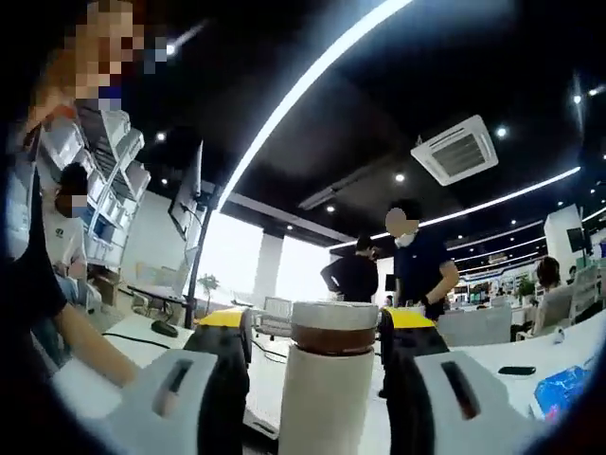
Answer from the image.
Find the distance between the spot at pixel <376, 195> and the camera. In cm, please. ~360.5 centimeters
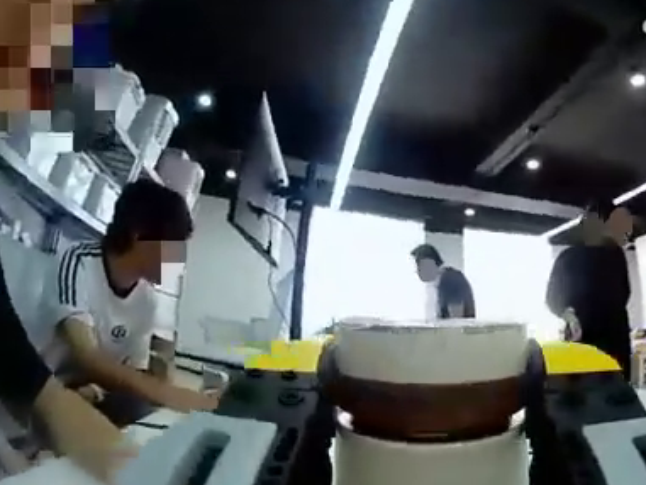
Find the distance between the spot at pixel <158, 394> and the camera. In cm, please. ~62.7 centimeters
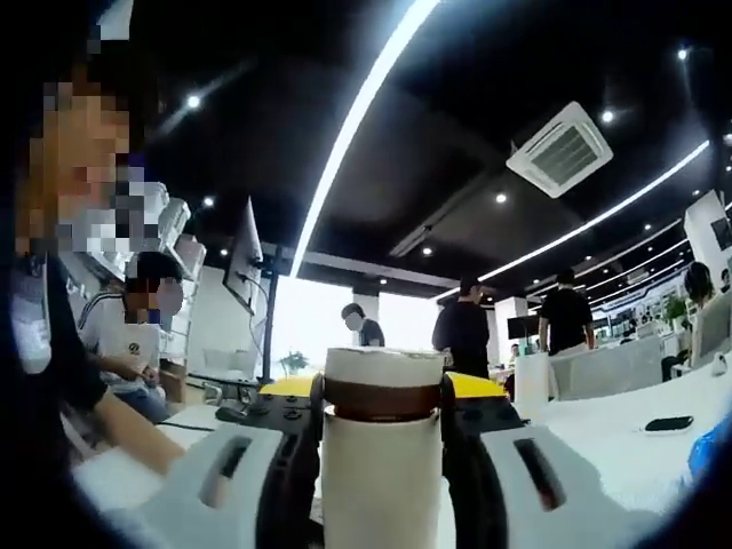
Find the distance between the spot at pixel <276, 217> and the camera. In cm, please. ~322.9 centimeters
